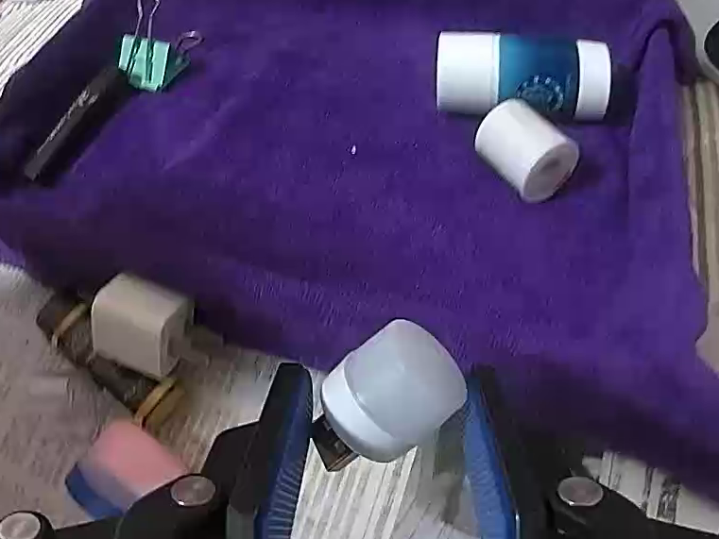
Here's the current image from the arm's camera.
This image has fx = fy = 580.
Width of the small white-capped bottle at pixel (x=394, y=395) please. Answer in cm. 2.2 cm
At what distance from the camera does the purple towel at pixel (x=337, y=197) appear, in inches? 9.4 in
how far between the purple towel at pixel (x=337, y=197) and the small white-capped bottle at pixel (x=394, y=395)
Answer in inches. 5.6 in
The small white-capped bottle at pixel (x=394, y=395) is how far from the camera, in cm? 10.5 cm
